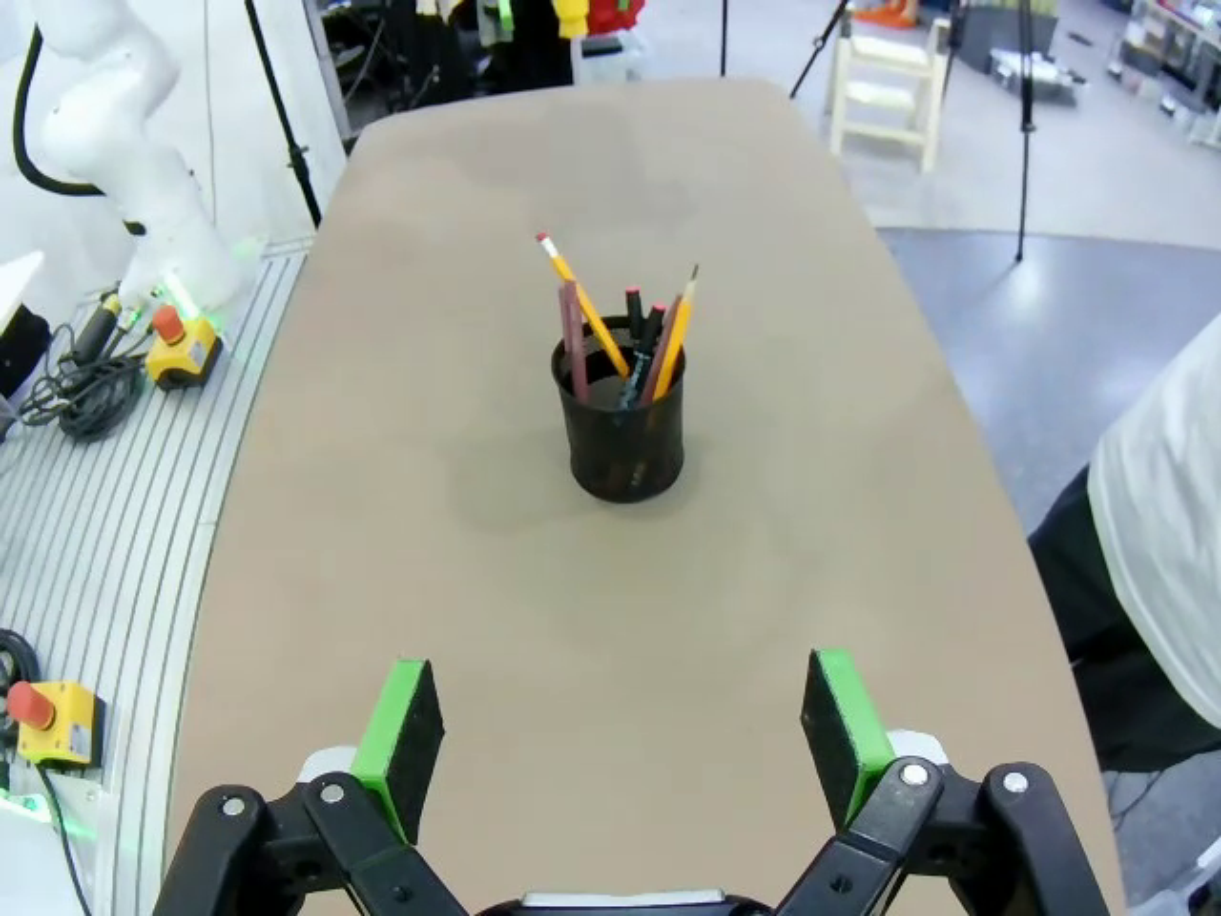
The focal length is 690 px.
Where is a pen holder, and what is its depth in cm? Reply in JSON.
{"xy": [624, 453], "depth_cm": 43.5}
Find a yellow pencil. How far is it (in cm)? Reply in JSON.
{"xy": [613, 344], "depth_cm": 44.0}
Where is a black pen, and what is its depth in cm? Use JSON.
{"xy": [655, 319], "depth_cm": 42.6}
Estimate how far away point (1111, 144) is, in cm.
269.3
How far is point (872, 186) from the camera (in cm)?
237.6
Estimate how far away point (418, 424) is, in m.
0.53
